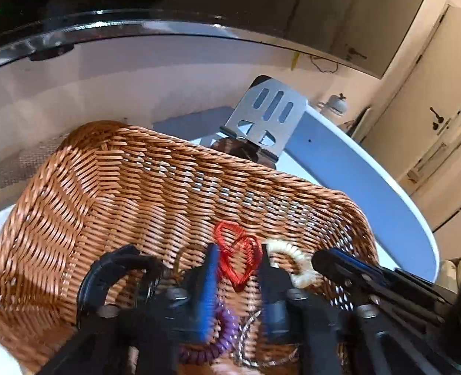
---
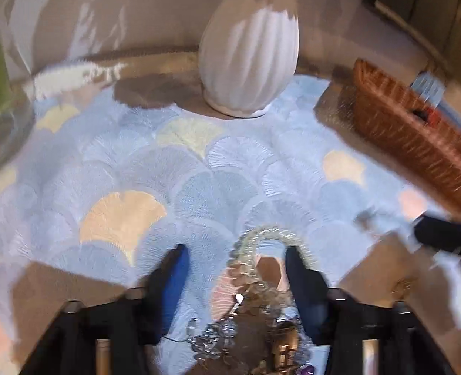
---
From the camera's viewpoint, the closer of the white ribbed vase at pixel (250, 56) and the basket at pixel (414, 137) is the white ribbed vase.
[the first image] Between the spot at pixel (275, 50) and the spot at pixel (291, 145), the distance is 0.18 metres.
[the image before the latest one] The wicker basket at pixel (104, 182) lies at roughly 0.19 metres from the camera.
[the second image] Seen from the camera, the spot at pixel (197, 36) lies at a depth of 0.25 metres.
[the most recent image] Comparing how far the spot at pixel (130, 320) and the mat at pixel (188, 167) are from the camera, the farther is the mat at pixel (188, 167).
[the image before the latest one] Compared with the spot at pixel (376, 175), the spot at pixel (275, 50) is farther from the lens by 0.08 metres.
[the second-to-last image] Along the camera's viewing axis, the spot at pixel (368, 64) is 0.40 metres out.
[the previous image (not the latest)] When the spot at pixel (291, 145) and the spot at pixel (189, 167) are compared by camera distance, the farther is the spot at pixel (291, 145).
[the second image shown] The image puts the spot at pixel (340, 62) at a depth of 0.35 metres.
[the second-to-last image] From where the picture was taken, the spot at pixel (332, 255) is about 0.15 metres away.
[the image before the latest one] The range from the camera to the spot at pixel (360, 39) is 0.28 metres.
